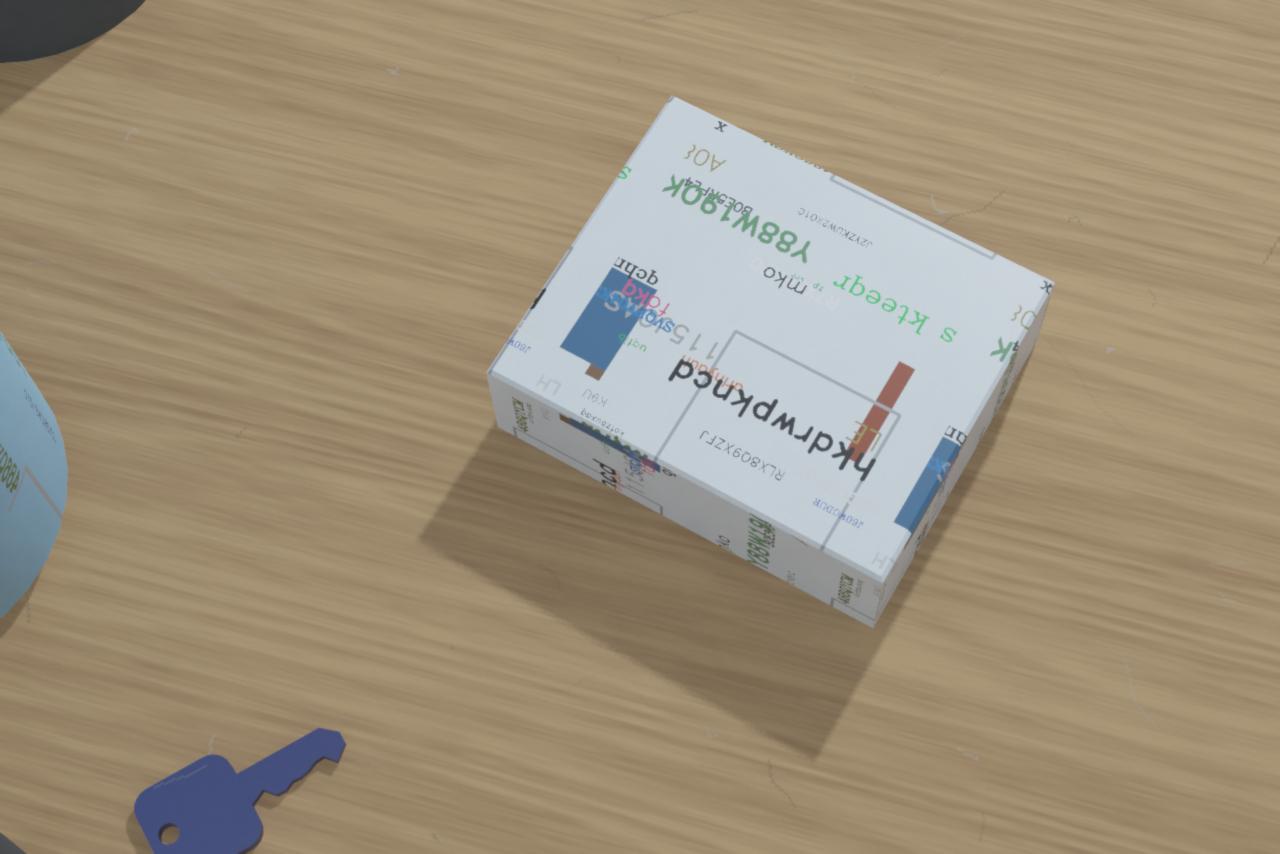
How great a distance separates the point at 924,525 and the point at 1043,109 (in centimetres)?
10.5

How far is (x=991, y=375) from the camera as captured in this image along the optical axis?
42.8cm

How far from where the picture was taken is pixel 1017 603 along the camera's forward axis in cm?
43.9

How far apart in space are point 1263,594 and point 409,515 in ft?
0.548

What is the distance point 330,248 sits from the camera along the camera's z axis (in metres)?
0.474

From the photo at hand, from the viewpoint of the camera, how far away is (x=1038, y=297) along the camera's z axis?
43.4cm

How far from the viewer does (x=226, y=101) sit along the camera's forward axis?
48.9 cm

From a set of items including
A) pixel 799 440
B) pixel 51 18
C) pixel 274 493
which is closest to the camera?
pixel 799 440

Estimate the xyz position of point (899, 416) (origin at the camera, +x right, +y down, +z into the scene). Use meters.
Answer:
(0.049, -0.002, 0.425)

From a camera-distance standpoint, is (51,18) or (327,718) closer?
(327,718)

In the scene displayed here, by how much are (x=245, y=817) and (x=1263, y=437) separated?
21.2cm

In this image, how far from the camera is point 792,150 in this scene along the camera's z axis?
1.575 ft

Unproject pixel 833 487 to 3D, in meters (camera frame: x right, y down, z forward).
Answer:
(0.036, 0.011, 0.420)

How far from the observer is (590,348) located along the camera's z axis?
43.2 cm

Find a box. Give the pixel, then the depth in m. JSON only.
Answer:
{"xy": [769, 357], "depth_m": 0.431}

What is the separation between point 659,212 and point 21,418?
0.417 ft

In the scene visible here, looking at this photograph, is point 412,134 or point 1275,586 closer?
point 1275,586

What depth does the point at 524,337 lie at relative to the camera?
1.423 ft
